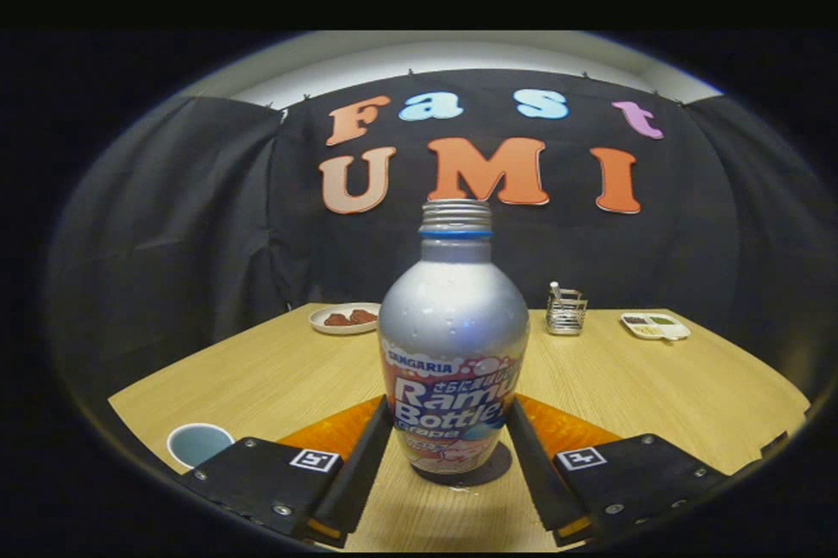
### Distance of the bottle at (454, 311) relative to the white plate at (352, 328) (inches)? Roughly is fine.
20 inches.

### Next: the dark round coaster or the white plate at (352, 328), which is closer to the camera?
The dark round coaster.

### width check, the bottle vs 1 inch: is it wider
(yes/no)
Yes.

